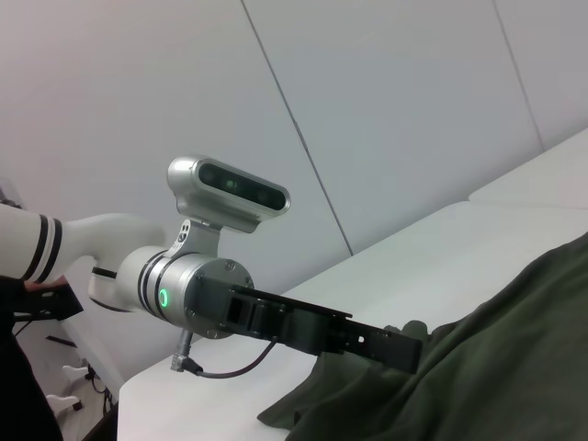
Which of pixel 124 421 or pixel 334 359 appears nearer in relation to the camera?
pixel 334 359

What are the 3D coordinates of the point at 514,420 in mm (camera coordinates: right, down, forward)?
(139, 128, 364)

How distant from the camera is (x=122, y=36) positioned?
2.544ft

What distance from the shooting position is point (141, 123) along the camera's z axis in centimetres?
79.5

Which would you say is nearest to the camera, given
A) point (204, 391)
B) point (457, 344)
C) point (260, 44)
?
point (457, 344)

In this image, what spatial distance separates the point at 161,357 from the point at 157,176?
10.65 inches

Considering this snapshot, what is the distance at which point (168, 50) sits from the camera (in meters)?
0.794

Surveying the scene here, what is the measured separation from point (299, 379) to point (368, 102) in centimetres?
48.8

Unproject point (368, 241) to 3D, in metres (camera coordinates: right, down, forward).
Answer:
(0.115, 0.030, 0.914)

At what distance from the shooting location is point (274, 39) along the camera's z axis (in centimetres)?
83.5

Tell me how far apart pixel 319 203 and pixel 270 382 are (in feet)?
1.176

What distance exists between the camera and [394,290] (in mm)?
682

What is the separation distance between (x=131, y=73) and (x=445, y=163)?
515mm

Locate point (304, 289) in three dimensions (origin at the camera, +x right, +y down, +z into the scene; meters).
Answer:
(0.009, 0.102, 0.843)

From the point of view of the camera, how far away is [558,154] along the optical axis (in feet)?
2.989

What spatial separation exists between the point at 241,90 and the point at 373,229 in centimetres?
30.6

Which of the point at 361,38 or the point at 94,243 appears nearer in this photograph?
the point at 94,243

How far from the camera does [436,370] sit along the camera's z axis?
1.436 ft

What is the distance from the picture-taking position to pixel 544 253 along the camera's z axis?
596 millimetres

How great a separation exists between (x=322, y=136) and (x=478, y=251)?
0.312 meters

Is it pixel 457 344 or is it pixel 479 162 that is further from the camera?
pixel 479 162

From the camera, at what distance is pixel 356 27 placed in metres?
0.867

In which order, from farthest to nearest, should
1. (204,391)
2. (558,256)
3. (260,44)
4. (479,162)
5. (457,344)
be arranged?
(479,162) > (260,44) > (204,391) > (558,256) > (457,344)
